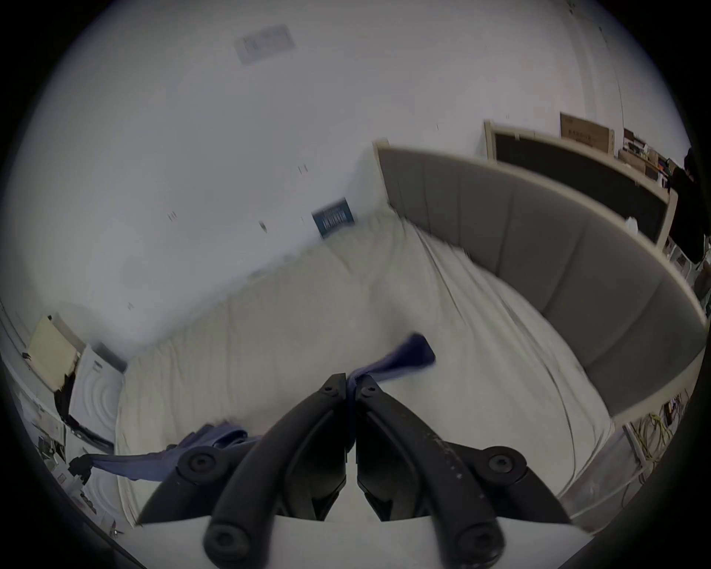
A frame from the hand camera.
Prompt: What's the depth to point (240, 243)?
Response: Looking through the camera, point (240, 243) is about 86.3 centimeters away.

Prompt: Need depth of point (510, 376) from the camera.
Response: Looking through the camera, point (510, 376) is about 31.6 centimeters away.

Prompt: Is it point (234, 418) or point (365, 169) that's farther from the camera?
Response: Depth comparison of point (234, 418) and point (365, 169): the farther is point (365, 169).

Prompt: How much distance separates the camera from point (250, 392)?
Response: In camera coordinates, point (250, 392) has a depth of 47.5 centimeters.

